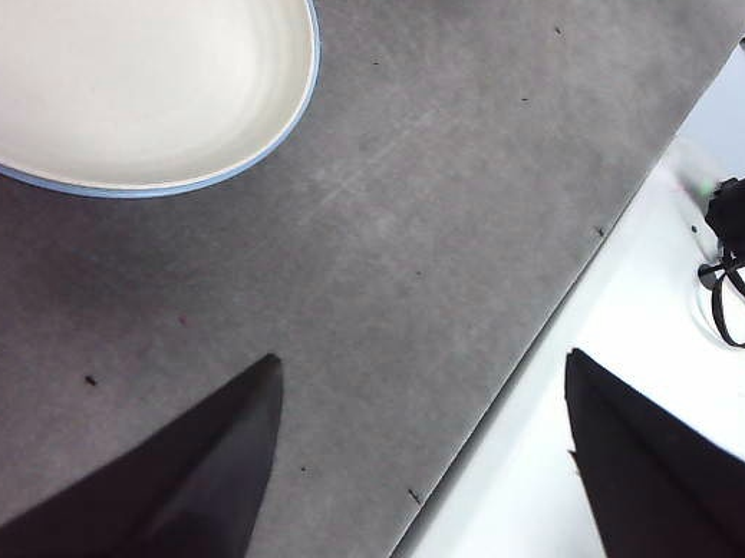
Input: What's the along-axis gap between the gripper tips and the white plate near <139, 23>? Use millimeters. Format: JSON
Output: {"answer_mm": 226}
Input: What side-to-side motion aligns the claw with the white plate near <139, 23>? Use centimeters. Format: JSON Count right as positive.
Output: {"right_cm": -14.0}
